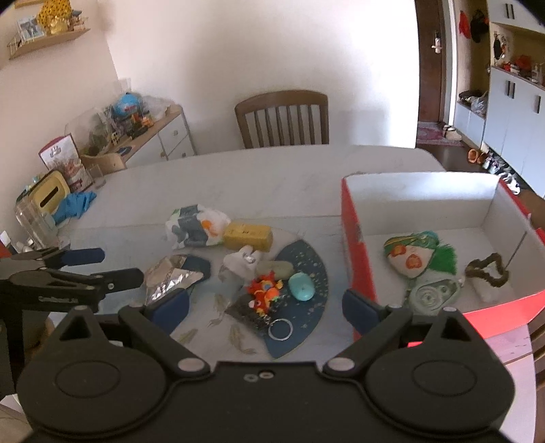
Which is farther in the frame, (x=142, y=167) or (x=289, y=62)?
(x=289, y=62)

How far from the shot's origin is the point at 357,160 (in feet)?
1.818

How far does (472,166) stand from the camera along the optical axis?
68.68 inches

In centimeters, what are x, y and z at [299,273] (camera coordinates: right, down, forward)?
(4.3, 5.4, 33.3)

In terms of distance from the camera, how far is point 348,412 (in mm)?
40

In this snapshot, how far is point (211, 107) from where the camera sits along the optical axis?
4.017 feet

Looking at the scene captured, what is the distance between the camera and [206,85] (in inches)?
44.78

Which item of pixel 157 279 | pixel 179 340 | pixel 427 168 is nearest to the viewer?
pixel 179 340

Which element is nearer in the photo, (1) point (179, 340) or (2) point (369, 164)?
(1) point (179, 340)

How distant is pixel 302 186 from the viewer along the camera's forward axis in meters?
0.512

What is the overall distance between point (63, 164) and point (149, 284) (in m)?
0.720

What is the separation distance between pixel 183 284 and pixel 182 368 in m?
0.299

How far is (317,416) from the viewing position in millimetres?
40

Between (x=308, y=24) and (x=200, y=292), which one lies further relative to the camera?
(x=308, y=24)

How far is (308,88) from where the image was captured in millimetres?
1113

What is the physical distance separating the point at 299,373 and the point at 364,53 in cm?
133.8

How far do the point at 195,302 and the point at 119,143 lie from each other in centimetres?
104.2

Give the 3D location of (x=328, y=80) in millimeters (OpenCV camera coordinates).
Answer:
(302, -751, 1067)

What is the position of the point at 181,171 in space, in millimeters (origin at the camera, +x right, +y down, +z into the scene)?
(-241, -172, 671)

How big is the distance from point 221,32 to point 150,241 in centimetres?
108.9

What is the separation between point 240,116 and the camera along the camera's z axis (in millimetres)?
1132

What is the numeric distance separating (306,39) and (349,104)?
1.322 ft

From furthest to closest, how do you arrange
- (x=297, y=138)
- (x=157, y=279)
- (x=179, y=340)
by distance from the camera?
(x=297, y=138) → (x=157, y=279) → (x=179, y=340)
